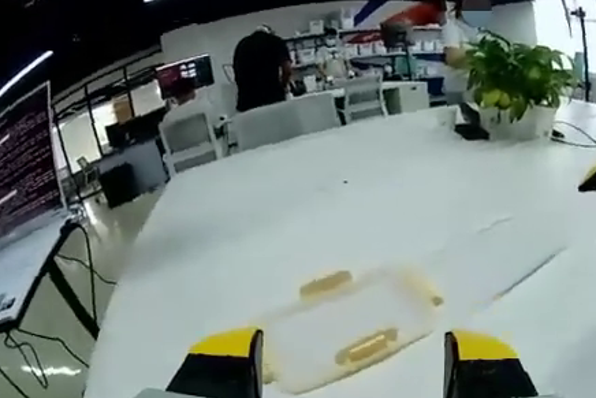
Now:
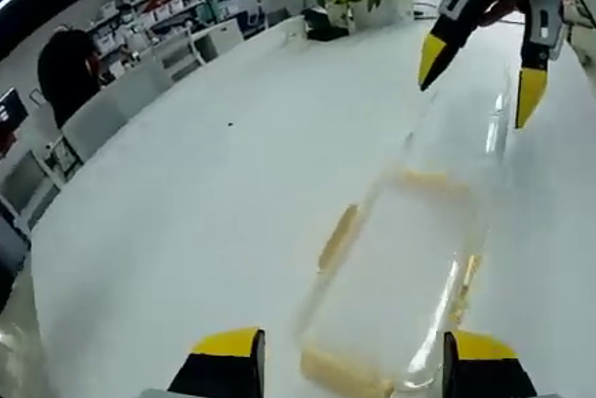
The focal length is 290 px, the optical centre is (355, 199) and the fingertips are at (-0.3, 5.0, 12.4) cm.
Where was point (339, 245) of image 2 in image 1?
[322, 290]
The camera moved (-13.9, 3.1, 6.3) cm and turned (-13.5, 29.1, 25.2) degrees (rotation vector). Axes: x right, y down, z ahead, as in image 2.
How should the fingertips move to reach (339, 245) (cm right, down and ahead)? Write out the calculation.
Match in image 1: (322, 290)
Lens distortion: small
Corrected for the turn = (322, 290) rotated by (13.5, -29.1, -25.2) degrees = (196, 269)
Shift in x = 196 - 339 = -143 px
Pixels from centre = 196 - 355 = -159 px
Depth = (focal length * move right - pixels from centre * move ahead) / shift = (290 * (-13.9) - (-159) * 6.3) / (-143) = (-4031 - (-1001.7)) / (-143) = -3029.3 / (-143) = 21.2 cm
Right of the camera = (x - centre x) * depth / focal length = (339 - 355) * 21.2 / 290 = -1.2 cm
Down from the camera = (y - centre y) * depth / focal length = (245 - 199) * 21.2 / 290 = 3.4 cm
From the fingertips = (right, down, depth) - fingertips = (-1.2, 3.4, 21.2) - (-0.3, 5.0, 12.4) = (-0.9, -1.6, 8.8) cm
Between the fingers? no
